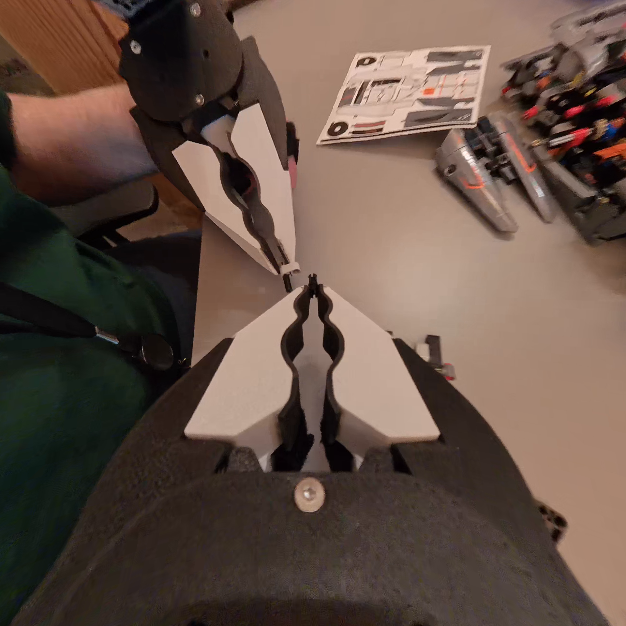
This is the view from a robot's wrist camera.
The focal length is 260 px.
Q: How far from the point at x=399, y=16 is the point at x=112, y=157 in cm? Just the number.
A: 39.7
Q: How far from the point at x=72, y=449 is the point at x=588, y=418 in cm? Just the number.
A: 30.6
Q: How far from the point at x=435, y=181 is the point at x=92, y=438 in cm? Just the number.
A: 32.9
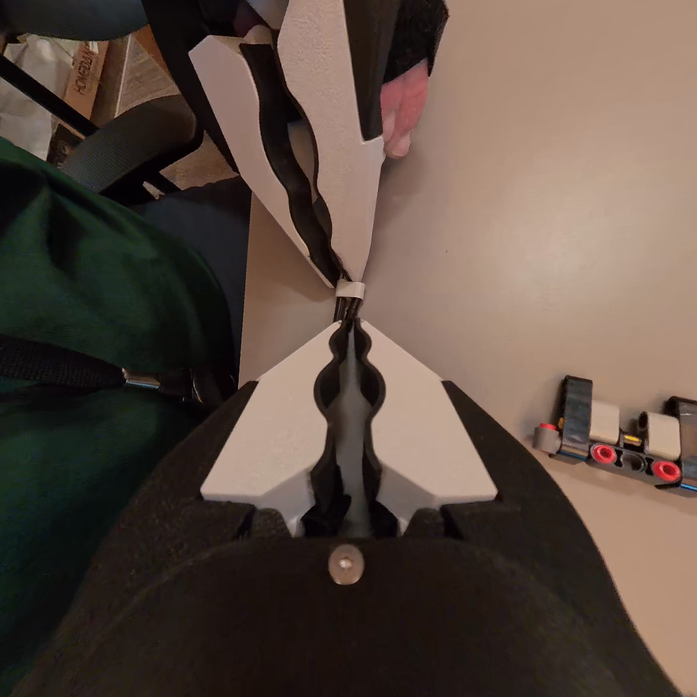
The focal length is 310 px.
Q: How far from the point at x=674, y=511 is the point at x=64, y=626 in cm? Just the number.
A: 16.6
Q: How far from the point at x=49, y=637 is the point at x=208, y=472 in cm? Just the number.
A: 13.0
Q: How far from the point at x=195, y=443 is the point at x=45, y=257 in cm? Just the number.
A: 12.6
